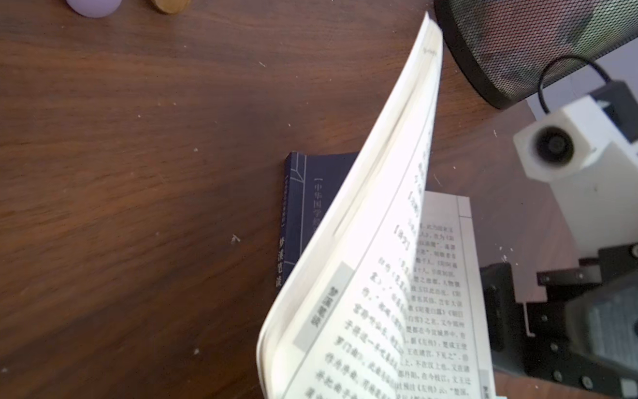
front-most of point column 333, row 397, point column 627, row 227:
point column 333, row 397
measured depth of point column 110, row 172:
13.1cm
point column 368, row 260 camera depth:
11.6cm
